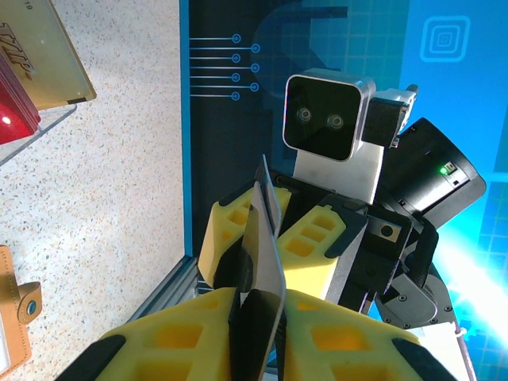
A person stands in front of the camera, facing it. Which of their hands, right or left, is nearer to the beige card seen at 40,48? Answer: right
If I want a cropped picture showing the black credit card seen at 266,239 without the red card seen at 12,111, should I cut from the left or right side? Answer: left
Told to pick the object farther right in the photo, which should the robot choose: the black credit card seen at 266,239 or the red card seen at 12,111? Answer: the black credit card
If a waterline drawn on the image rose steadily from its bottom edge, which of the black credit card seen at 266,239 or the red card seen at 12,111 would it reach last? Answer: the red card
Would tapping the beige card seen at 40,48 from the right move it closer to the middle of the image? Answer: no
